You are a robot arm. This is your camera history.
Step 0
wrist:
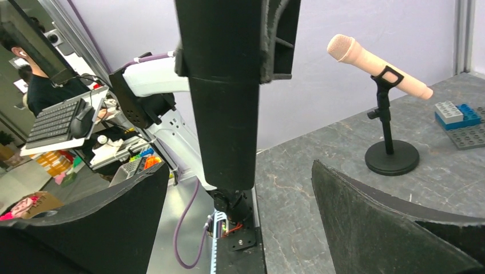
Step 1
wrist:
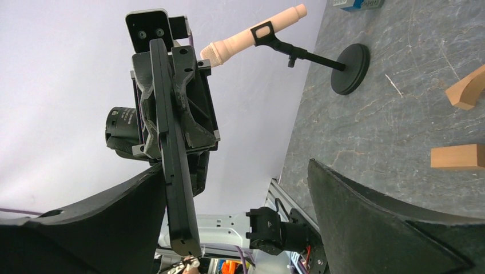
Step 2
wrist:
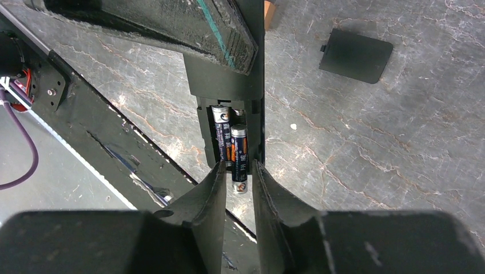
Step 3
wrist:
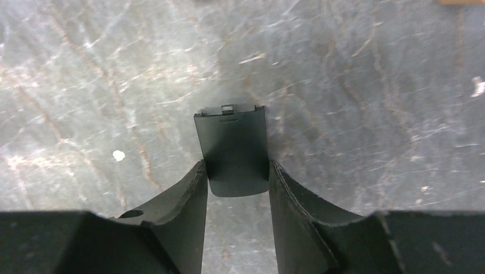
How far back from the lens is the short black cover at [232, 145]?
Approximately 0.139 meters.

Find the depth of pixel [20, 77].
Roughly 0.135 meters from the viewpoint.

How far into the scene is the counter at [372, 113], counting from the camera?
About 0.133 meters.

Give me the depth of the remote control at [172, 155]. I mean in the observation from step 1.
The camera is 0.121 meters from the remote control at [172, 155].

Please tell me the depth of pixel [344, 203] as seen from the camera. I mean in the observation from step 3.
Somewhere near 0.163 meters.

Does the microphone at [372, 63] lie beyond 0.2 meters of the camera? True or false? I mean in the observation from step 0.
True

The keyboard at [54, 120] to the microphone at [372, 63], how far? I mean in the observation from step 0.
I get 0.902 meters.

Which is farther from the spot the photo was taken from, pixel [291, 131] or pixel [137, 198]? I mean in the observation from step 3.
Pixel [137, 198] lies farther out.

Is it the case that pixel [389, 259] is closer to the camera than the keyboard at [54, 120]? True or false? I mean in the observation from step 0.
True

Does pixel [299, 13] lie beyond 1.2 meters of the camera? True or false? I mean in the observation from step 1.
False

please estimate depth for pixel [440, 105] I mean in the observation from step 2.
Around 0.224 meters.

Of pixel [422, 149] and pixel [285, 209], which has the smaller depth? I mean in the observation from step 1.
That's pixel [422, 149].

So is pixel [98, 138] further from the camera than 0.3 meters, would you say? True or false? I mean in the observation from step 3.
False

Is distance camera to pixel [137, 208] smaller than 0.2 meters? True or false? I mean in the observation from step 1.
True

